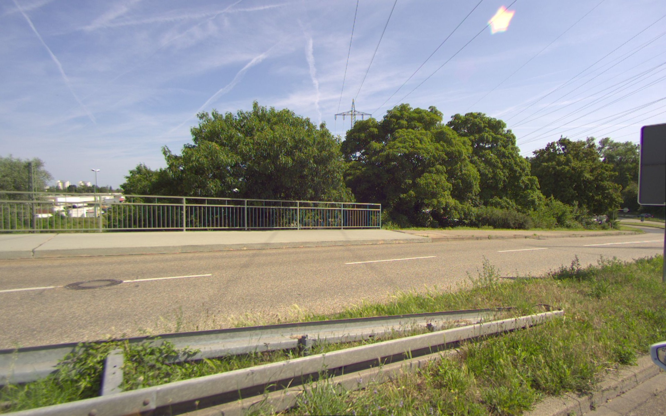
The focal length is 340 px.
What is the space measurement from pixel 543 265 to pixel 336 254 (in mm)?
5600

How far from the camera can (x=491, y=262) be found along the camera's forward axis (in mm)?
9125

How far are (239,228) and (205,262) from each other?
6585 millimetres

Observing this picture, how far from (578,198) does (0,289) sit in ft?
151

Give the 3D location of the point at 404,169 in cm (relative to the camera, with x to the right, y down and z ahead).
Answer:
(486, -280, 2413)

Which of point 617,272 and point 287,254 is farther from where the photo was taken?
point 287,254

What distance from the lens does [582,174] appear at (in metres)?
38.7

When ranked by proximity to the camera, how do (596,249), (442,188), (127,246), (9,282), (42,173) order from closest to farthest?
(9,282), (127,246), (596,249), (442,188), (42,173)

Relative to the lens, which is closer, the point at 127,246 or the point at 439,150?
the point at 127,246

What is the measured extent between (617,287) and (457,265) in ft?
11.0

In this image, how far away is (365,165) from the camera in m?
26.0

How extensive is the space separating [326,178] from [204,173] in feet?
17.6

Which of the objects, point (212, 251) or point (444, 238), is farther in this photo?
point (444, 238)

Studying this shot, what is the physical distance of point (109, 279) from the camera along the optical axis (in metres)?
6.59

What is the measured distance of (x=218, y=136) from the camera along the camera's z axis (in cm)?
1470

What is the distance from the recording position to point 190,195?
1332cm

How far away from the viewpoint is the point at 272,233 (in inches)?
545

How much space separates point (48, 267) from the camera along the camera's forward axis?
7526 mm

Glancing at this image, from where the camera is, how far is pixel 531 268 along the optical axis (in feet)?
26.7

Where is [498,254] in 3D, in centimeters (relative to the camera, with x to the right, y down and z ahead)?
(534, 138, 1120)

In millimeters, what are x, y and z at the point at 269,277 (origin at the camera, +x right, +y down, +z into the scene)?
(-1349, 1312, 6977)

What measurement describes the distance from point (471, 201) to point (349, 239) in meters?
18.7

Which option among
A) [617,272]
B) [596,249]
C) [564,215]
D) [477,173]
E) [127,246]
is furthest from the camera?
[564,215]
